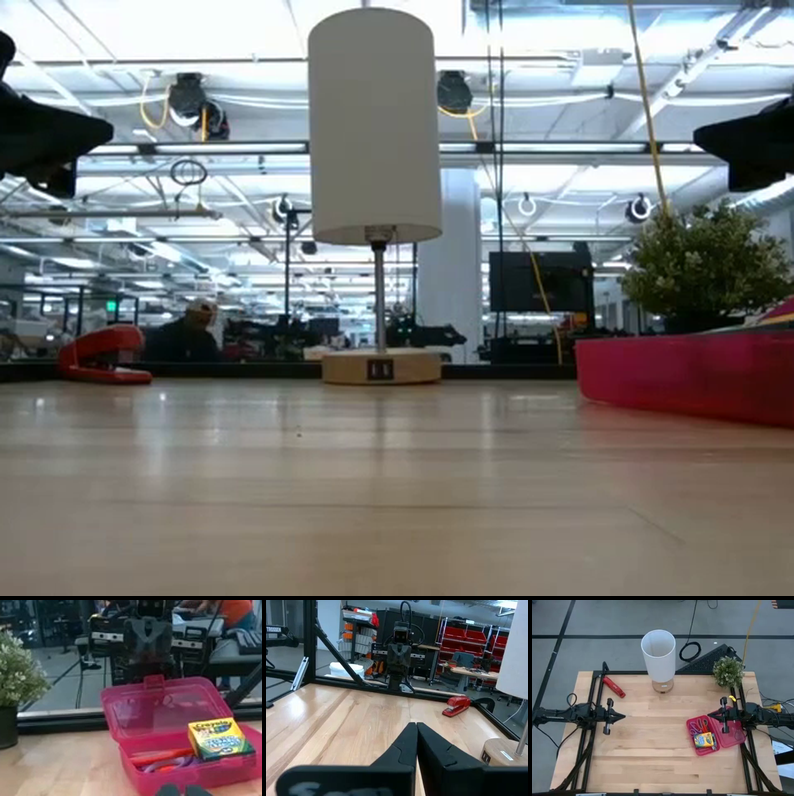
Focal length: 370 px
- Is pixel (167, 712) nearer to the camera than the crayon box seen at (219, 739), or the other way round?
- The crayon box seen at (219, 739) is closer.
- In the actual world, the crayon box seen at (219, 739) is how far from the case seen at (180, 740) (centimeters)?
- Roughly 9.3 cm.
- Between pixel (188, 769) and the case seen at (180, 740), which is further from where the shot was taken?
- The case seen at (180, 740) is more distant.
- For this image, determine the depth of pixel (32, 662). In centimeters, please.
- Close to 68.0 cm.
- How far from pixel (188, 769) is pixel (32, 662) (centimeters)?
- Around 36.1 cm, point to point.
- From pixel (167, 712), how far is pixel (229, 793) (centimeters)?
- I'd say 22.3 cm.
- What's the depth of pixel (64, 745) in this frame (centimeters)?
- 69.7 cm, roughly.
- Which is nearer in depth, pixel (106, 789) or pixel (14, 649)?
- Pixel (106, 789) is closest.
